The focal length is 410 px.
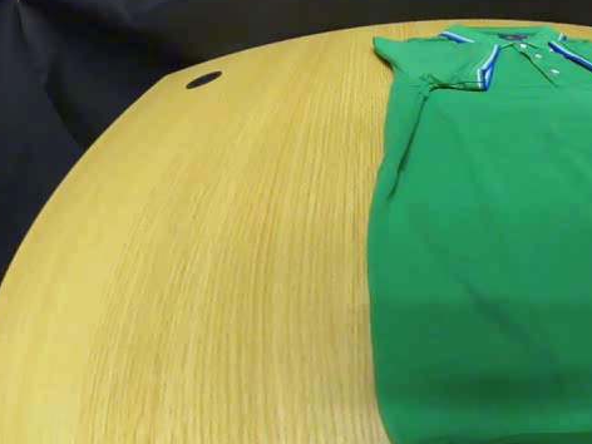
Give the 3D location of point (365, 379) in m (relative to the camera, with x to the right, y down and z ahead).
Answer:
(0.025, 0.071, 0.148)

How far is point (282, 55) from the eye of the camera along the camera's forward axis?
534mm

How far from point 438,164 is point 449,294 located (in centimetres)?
10.6

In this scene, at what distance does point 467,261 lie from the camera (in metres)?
0.171

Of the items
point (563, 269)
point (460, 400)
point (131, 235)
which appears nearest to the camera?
point (460, 400)

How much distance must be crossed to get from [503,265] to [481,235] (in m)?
0.023

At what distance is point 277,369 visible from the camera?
16.5 centimetres

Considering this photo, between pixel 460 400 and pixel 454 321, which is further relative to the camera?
pixel 454 321

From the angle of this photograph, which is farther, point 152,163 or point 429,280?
point 152,163

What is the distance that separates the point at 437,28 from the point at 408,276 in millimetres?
507

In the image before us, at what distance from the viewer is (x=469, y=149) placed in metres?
0.236

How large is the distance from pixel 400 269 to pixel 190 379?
118 millimetres

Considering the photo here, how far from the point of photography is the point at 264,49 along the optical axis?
60.3 cm

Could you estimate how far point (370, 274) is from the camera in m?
0.185

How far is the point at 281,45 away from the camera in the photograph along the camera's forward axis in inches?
23.26

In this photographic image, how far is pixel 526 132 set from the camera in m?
0.239

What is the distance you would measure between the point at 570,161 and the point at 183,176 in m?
0.283

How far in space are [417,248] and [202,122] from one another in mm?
308

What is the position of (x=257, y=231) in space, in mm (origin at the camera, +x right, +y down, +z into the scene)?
(-23, 5, 239)

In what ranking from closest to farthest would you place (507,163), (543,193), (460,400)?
(460,400)
(543,193)
(507,163)

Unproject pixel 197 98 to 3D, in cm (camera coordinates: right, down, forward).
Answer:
(-14.0, -18.1, 48.8)

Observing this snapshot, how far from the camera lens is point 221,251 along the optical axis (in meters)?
0.237

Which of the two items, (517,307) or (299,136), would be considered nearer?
(517,307)
